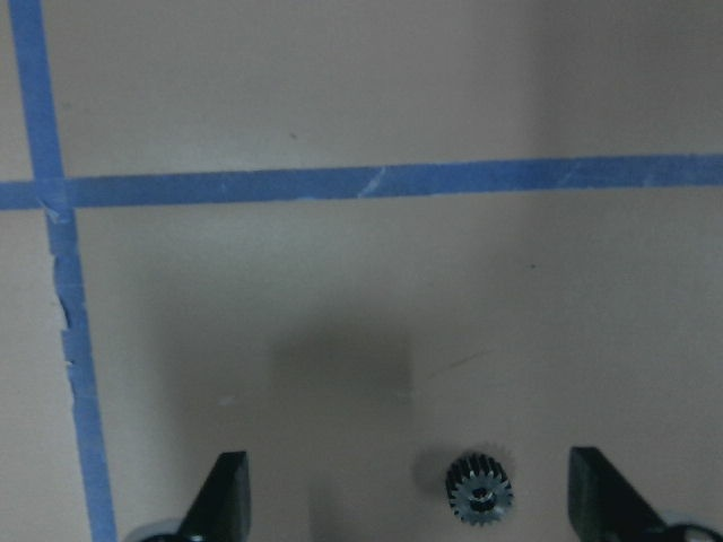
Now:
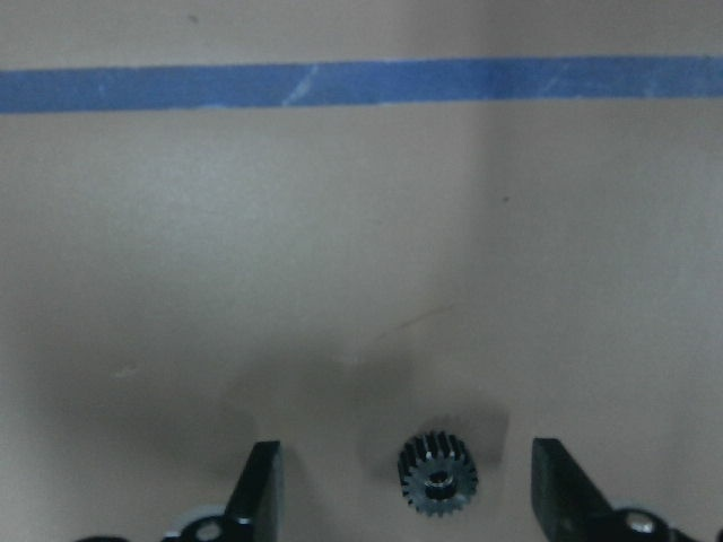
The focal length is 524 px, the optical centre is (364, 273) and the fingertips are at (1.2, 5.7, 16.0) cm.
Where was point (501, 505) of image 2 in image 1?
[533, 518]
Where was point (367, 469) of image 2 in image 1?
[419, 485]
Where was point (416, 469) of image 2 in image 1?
[461, 485]
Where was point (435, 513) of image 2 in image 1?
[477, 522]
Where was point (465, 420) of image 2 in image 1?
[502, 446]
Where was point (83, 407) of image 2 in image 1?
[193, 427]
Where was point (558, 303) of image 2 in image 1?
[578, 349]
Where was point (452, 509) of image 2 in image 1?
[491, 520]
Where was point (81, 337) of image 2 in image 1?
[196, 371]
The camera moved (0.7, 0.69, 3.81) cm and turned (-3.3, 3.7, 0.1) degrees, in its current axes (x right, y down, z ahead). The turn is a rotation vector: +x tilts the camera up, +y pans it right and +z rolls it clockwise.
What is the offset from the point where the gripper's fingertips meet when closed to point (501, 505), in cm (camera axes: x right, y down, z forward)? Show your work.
Same point in image 1: (533, 518)
Lens distortion: small
Without the rotation = (533, 518) rotated by (3.3, -3.7, -0.1) degrees = (493, 478)
Disparity in y = 478 - 505 = -27 px
Pixels from centre = 478 - 273 = 205 px
Depth = (focal length * move down - pixels from centre * move ahead) / disparity = (524 * 0.69 - 205 * 3.81) / (-27) = (361.56 - 781.05) / (-27) = -419.49 / (-27) = 15.5 cm
Right of the camera = (x - centre x) * depth / focal length = (501 - 364) * 15.5 / 524 = 4.1 cm
Down from the camera = (y - centre y) * depth / focal length = (505 - 273) * 15.5 / 524 = 6.9 cm
Offset = (right, down, depth) - fingertips = (4.1, 6.9, 15.5) - (1.2, 5.7, 16.0) = (2.9, 1.2, -0.5) cm
Is that point where the fingertips would close? maybe
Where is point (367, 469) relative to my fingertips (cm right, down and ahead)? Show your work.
Same point in image 1: (419, 485)
Lens distortion: small
Without the rotation = (419, 485) rotated by (3.3, -3.7, -0.1) degrees = (384, 450)
Disparity in y = 450 - 469 = -19 px
Pixels from centre = 450 - 273 = 177 px
Depth = (focal length * move down - pixels from centre * move ahead) / disparity = (524 * 0.69 - 177 * 3.81) / (-19) = (361.56 - 674.37) / (-19) = -312.81 / (-19) = 16.5 cm
Right of the camera = (x - centre x) * depth / focal length = (367 - 364) * 16.5 / 524 = 0.1 cm
Down from the camera = (y - centre y) * depth / focal length = (469 - 273) * 16.5 / 524 = 6.2 cm
Offset = (right, down, depth) - fingertips = (0.1, 6.2, 16.5) - (1.2, 5.7, 16.0) = (-1.1, 0.5, 0.5) cm
Is that point where the fingertips would close? yes
